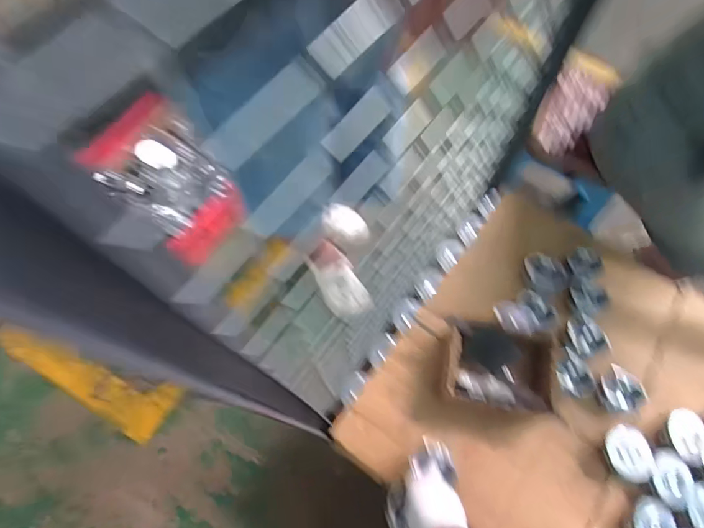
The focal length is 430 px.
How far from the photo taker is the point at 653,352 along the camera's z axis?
857 mm

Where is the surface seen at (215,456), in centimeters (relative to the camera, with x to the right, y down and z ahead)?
(-34.2, 48.8, 113.2)

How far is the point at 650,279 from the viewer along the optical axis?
885 mm

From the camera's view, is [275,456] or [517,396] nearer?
[517,396]

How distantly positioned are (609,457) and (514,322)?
11.70 inches

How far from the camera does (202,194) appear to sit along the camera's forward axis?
50.09 inches

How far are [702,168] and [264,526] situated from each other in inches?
46.96

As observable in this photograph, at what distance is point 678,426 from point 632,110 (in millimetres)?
573

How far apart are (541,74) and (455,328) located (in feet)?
1.444

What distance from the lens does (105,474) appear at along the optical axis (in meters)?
1.129

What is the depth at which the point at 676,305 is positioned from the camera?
865 millimetres

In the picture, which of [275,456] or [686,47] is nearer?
[686,47]

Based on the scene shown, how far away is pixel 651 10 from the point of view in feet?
2.949

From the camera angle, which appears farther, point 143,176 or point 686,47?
point 143,176

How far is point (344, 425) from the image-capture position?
0.827m

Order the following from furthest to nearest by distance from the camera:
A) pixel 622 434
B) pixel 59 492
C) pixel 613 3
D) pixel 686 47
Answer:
pixel 59 492 → pixel 613 3 → pixel 622 434 → pixel 686 47

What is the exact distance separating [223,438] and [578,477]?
2.746ft

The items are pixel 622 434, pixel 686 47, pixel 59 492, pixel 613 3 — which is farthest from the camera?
pixel 59 492

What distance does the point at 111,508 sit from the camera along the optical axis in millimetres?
1103

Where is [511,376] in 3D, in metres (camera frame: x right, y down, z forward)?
(0.303, 0.213, 0.799)

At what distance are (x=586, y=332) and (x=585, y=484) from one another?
10.74 inches

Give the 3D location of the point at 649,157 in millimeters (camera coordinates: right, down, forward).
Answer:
(550, -196, 764)

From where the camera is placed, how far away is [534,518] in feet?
2.388
